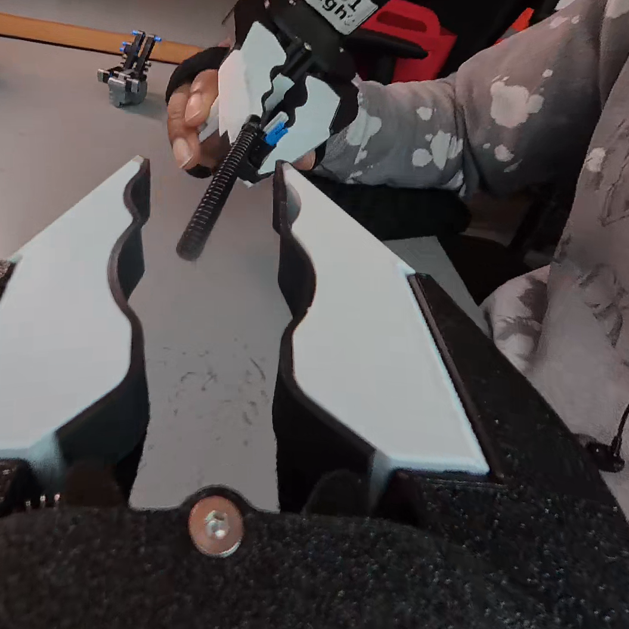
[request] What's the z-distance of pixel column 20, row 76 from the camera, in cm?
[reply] Looks like 49.1 cm.
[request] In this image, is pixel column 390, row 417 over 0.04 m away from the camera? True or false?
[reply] True.
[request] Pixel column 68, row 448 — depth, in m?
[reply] Pixel column 68, row 448 sits about 0.064 m away.
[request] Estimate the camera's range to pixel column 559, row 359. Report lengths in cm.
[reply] About 31.4 cm.
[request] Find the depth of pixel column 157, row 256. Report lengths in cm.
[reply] I'd estimate 33.3 cm.
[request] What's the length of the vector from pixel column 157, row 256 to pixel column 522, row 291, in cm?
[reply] They're about 26.7 cm apart.
